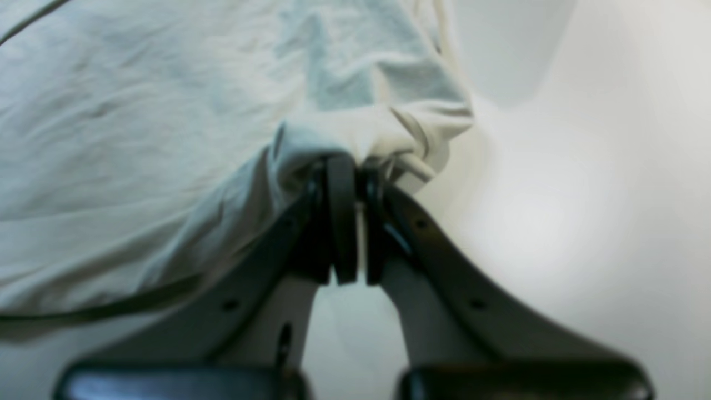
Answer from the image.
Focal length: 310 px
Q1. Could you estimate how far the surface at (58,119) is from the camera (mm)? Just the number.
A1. 226

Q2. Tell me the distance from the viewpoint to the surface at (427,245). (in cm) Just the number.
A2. 7.5

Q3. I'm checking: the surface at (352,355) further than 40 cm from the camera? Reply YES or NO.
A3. NO.

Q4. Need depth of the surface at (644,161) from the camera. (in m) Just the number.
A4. 0.243

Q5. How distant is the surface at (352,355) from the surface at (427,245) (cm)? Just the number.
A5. 14.0

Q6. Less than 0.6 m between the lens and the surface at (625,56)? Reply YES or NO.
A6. YES.

